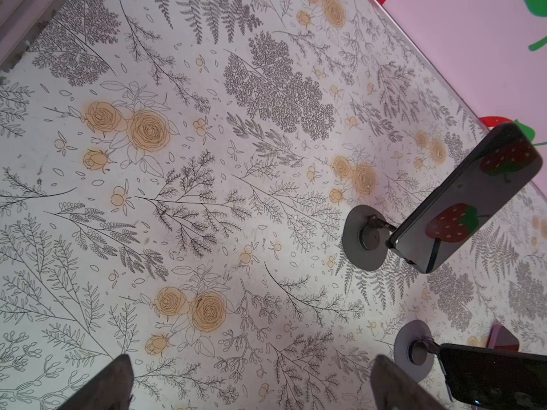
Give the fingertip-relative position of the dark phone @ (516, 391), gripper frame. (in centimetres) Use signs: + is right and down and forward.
[+27.3, +17.0, +9.1]
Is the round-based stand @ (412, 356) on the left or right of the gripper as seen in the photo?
right
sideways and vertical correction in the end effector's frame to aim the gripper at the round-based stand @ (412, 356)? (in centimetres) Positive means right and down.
[+22.1, +21.9]
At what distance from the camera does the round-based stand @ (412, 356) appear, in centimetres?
34.2
